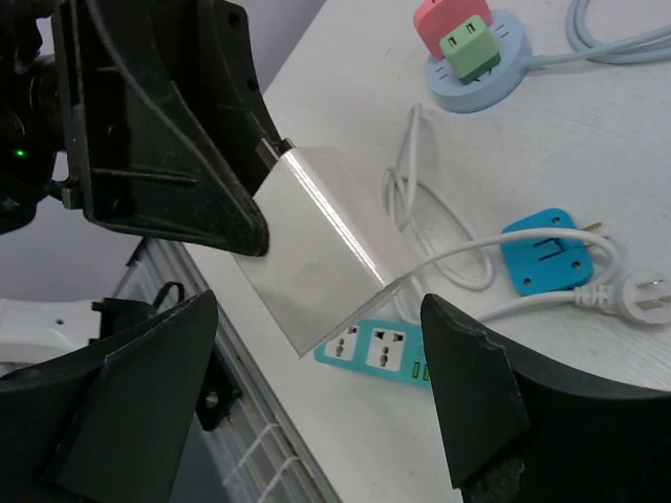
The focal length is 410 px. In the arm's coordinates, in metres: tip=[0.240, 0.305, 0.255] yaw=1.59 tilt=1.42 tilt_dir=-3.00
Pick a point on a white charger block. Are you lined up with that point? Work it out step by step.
White charger block: at (337, 261)
Going straight down, the gripper lands at: (318, 303)
Error right in the picture: about 0.020 m
Error up in the picture: about 0.004 m
Picture right, in the arm's axes = (cos(yaw), sin(yaw)) = (cos(1.59), sin(1.59)) = (-0.019, 1.000)
Picture up, in the arm's axes = (-sin(yaw), cos(yaw)) = (-1.000, -0.019)
Move = error right * picture right + error up * picture up = 0.020 * (-0.019, 1.000) + 0.004 * (-1.000, -0.019) = (-0.004, 0.020) m
New position = tip + move = (0.240, 0.305) + (-0.004, 0.020) = (0.236, 0.325) m
Distance to move = sqrt((-0.004)^2 + 0.020^2) = 0.02040 m
Lined up (within 0.02 m)? 0.02040 >= 0.02, so no
